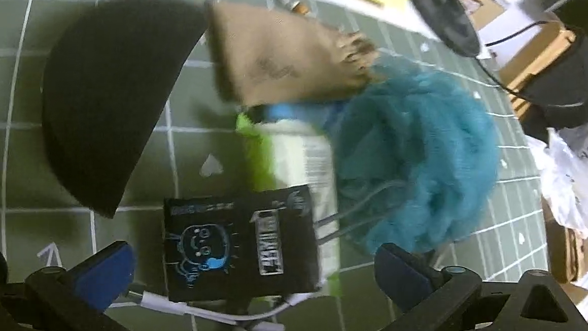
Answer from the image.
If this photo were printed and then turned round through a full circle, which side would the teal puff be on, right or left? Right
After swapping the positions of the teal puff and the tan pouch in an editor, which side of the teal puff is the tan pouch on, left or right? Right
With fake shallow focus locked on the nearest part of the scene, which of the tan pouch or the small black packet @ (243, 242) would look softer? The tan pouch
